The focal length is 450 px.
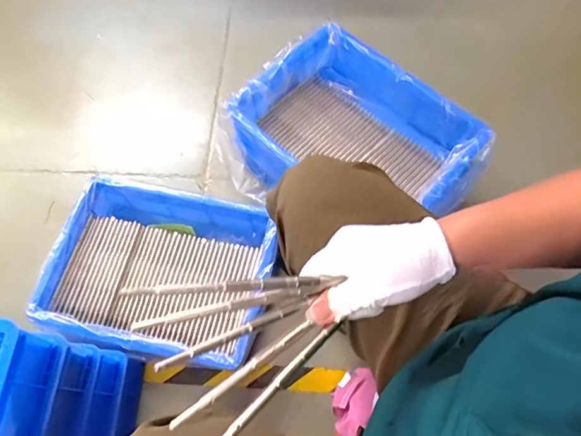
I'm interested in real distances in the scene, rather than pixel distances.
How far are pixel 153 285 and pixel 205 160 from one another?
1.062 feet

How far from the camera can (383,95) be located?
0.900 meters

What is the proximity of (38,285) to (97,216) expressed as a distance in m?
0.177

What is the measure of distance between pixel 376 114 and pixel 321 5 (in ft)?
1.573

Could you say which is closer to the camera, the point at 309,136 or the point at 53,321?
the point at 53,321

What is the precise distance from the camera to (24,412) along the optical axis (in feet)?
1.718

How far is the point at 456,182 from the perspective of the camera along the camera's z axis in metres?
0.770

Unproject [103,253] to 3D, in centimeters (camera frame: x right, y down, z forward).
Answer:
(-36.8, 6.9, 88.3)

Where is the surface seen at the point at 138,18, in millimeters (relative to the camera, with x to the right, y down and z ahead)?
(-397, -520, 1173)

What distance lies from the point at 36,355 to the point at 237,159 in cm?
54.4

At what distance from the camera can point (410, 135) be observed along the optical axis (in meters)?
0.939

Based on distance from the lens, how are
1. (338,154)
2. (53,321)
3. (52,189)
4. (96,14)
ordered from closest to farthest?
(53,321) → (338,154) → (52,189) → (96,14)

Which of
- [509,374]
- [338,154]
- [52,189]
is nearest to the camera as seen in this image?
[509,374]

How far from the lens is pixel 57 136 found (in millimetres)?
1073

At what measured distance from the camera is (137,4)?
46.85 inches

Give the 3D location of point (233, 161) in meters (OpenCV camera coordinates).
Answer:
(-0.120, -0.120, 0.955)

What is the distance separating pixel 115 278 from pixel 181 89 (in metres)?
0.489

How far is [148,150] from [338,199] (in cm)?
71.0

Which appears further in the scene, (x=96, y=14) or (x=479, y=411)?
(x=96, y=14)

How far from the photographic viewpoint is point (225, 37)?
117.4 cm

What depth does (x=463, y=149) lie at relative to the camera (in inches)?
31.44

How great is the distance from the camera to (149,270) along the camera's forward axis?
0.877 metres

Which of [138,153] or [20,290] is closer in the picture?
[20,290]
